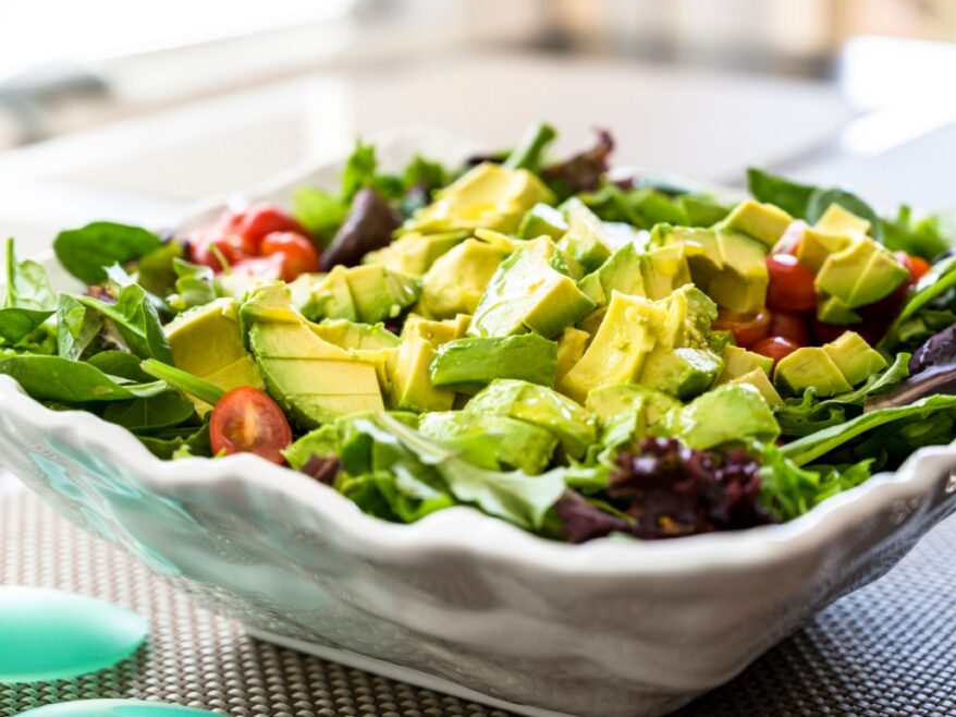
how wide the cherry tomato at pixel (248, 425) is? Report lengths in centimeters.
2.4 centimeters
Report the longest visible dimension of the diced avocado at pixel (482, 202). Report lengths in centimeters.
5.2 centimeters
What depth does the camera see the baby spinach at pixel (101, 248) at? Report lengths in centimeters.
79.5 centimeters
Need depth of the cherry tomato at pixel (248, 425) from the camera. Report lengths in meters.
0.639 meters
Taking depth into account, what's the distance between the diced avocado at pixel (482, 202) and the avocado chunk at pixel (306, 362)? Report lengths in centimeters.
17.0 centimeters
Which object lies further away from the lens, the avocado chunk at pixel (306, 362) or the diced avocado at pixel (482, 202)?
the diced avocado
